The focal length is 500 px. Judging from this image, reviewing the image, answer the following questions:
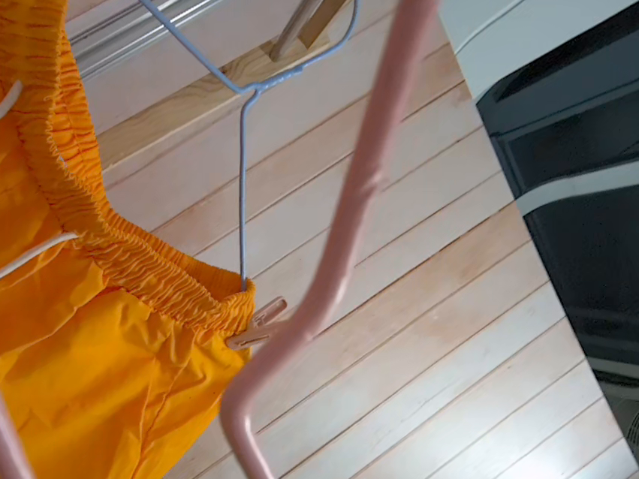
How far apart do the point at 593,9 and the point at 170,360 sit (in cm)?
186.7

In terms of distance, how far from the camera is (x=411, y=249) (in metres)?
0.792

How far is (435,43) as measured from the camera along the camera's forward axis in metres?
0.823

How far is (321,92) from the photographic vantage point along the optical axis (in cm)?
75.3

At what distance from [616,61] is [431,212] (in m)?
1.836

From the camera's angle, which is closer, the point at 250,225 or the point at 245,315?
the point at 245,315

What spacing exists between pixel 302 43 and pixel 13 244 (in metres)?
0.257

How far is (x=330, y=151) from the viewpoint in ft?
2.470

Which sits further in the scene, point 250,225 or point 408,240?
point 408,240

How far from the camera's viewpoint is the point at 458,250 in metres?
0.817

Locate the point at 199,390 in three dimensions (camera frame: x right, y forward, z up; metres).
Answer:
(-0.101, 0.400, -0.119)

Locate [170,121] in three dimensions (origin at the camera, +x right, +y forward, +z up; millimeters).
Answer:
(-119, 402, 84)

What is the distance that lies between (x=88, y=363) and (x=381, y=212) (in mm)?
524

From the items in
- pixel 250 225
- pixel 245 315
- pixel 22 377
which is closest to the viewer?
pixel 22 377

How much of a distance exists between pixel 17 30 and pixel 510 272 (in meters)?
0.753

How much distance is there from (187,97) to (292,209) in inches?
13.13

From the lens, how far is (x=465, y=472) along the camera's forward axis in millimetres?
795

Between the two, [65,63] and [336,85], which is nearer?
[65,63]

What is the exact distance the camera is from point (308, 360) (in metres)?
0.727

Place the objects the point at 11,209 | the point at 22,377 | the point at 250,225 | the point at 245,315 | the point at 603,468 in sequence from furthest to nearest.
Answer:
the point at 603,468, the point at 250,225, the point at 245,315, the point at 22,377, the point at 11,209

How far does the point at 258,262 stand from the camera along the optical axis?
70.5cm

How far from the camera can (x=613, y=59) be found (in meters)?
2.258

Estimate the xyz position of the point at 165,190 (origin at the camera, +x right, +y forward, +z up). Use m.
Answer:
(-0.206, 0.665, 0.058)
